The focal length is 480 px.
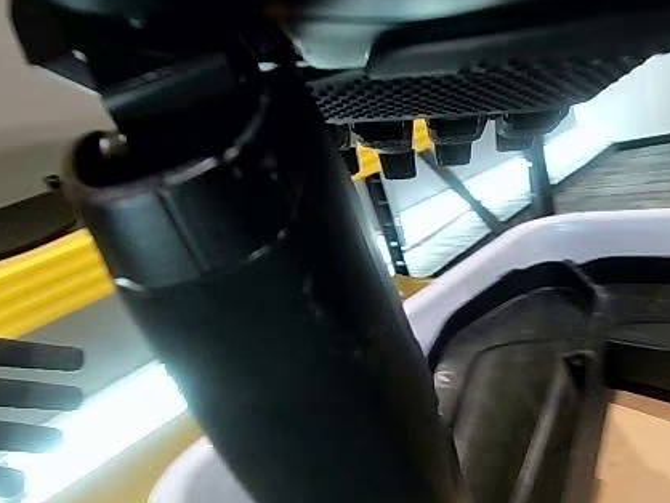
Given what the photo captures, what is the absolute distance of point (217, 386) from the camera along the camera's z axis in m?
0.065

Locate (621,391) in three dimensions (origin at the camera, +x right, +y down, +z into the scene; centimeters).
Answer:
(19.1, 9.3, 29.1)

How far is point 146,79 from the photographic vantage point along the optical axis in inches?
2.25

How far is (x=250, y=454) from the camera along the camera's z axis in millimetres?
71

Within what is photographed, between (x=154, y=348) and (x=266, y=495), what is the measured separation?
3.0cm

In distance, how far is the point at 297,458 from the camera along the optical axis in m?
0.070

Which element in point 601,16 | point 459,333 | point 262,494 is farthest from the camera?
point 459,333

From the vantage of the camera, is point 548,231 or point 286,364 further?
point 548,231

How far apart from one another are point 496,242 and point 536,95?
0.374 meters

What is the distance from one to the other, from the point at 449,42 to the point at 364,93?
21mm

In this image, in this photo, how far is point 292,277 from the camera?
2.34 inches

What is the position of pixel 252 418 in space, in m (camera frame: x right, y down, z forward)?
(-0.011, 0.023, 0.067)

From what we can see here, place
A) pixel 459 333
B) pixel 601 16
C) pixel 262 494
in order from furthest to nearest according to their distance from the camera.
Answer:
pixel 459 333, pixel 262 494, pixel 601 16

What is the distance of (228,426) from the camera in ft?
0.227

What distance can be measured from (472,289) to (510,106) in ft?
1.061

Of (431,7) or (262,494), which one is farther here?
(262,494)

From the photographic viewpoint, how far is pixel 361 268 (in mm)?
65

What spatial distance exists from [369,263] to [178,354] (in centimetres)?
2.8

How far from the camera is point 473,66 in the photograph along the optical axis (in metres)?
0.061

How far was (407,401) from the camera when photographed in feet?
0.233

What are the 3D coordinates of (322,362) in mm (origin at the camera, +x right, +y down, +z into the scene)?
(-2, 15, 63)

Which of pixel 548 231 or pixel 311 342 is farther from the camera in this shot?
pixel 548 231

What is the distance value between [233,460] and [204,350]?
2.2 cm
